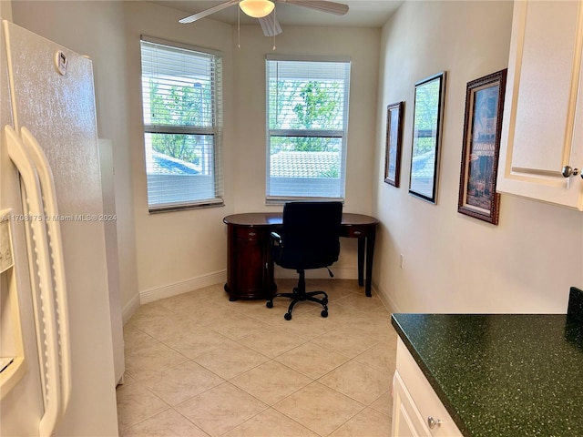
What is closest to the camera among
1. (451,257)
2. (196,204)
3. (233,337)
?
(451,257)

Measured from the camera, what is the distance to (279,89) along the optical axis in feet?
13.6

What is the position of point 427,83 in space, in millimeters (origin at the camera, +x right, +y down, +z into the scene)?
(896, -890, 2730)

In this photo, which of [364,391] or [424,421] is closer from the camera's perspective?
[424,421]

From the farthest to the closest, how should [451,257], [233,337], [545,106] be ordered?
[233,337], [451,257], [545,106]

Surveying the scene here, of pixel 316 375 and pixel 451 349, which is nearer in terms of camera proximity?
pixel 451 349

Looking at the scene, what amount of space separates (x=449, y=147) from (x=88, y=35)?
2418mm

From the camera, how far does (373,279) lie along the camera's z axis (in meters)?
4.21

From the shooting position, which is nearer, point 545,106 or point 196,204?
point 545,106

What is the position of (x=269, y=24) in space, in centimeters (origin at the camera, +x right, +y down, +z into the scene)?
(-16, -138, 294)

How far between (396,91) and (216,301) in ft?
7.98

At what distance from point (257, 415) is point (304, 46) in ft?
10.9

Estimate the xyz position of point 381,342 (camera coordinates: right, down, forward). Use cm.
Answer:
(65, 90, 300)

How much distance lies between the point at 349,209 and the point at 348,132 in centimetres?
80

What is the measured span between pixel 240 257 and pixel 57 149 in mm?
2684

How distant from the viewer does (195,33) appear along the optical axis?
376 centimetres

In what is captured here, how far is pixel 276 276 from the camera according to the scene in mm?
4453

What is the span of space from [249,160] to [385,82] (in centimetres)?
152

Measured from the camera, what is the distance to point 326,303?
3582 mm

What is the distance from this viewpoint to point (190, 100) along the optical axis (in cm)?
385

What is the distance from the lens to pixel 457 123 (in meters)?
2.32

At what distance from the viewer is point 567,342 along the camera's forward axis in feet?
4.03

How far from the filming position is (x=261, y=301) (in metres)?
3.78
